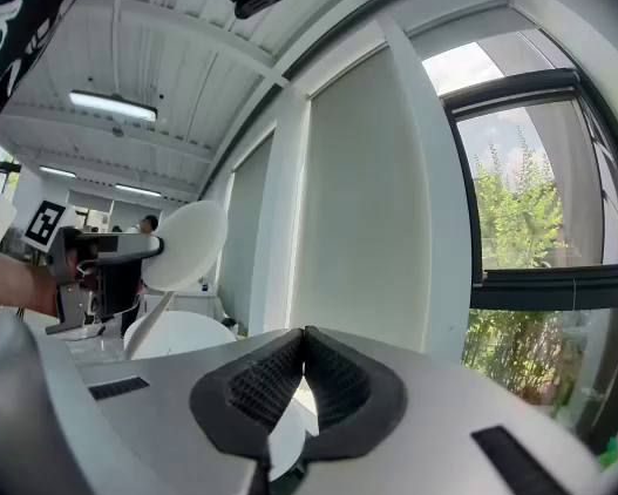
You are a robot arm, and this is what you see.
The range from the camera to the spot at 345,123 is 0.95 metres.
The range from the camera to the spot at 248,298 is 1.70 metres.
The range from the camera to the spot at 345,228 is 0.88 metres.
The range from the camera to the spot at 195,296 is 1.67 metres.
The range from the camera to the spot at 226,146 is 2.21 metres.
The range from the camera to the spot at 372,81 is 0.81 metres.
